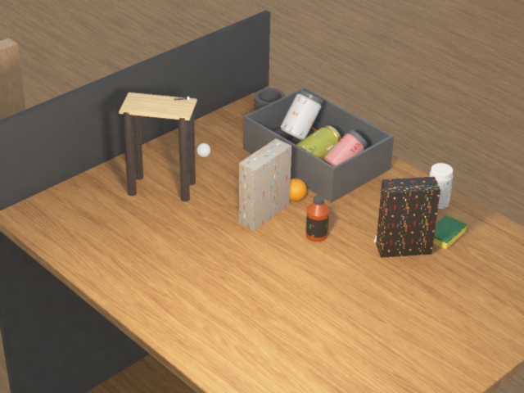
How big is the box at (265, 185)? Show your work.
True size ~ 22.1 cm
Opposite edges: (265, 146), (265, 222)
Size in the image = 222 - 146 = 76 px
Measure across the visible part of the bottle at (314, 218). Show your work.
True size ~ 6.1 cm
Opposite edges: (306, 218), (328, 219)
Size in the image = sqrt((328 - 306)**2 + (219 - 218)**2) = 22 px
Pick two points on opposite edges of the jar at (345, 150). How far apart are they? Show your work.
True size ~ 12.3 cm
Opposite edges: (332, 164), (361, 135)
Size in the image = sqrt((361 - 332)**2 + (164 - 135)**2) = 41 px
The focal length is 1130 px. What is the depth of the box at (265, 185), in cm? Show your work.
Distance = focal length * true size / size in the image = 1130 * 22.1 / 76 = 328.6 cm
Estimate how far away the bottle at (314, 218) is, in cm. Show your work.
Distance = focal length * true size / size in the image = 1130 * 6.1 / 22 = 313.3 cm
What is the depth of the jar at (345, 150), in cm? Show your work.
Distance = focal length * true size / size in the image = 1130 * 12.3 / 41 = 339.0 cm
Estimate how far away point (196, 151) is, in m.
3.442
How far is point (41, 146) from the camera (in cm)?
322.7
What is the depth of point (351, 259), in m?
3.063
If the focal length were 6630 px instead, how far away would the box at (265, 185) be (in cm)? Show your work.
Distance = focal length * true size / size in the image = 6630 * 22.1 / 76 = 1927.9 cm
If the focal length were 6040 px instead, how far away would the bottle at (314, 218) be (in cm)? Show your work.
Distance = focal length * true size / size in the image = 6040 * 6.1 / 22 = 1674.7 cm
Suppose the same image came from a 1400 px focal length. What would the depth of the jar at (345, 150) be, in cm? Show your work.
Distance = focal length * true size / size in the image = 1400 * 12.3 / 41 = 420.0 cm
